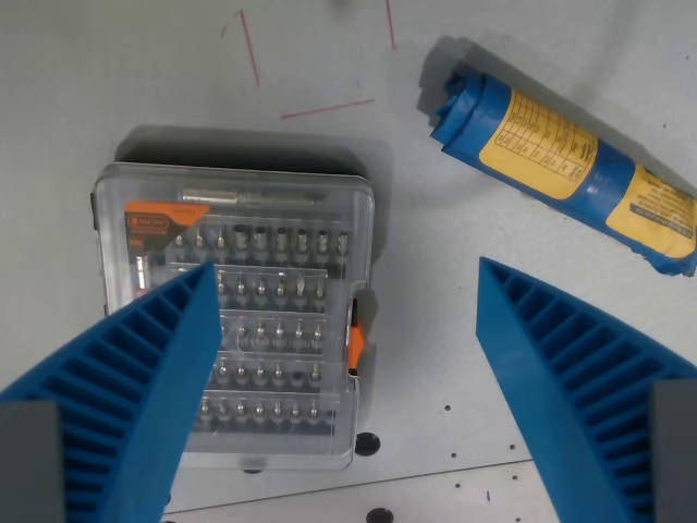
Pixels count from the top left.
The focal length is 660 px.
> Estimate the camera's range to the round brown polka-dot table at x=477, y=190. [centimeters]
round brown polka-dot table not found
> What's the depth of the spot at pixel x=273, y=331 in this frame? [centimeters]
34.8
